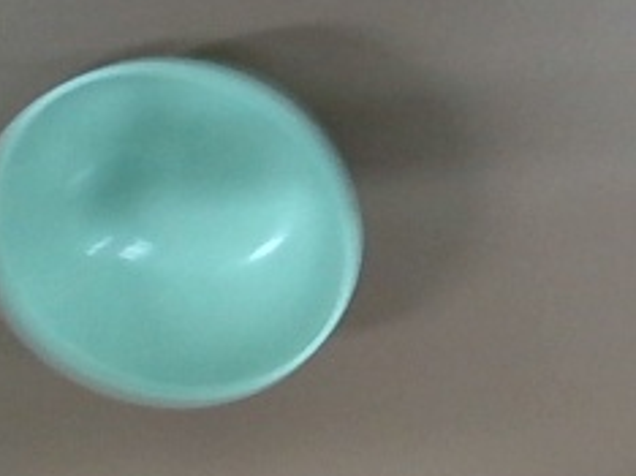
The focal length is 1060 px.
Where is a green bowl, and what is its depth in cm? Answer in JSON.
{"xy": [167, 227], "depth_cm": 41.9}
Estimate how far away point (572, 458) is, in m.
0.473
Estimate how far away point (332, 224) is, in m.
0.397
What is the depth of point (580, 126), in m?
0.416
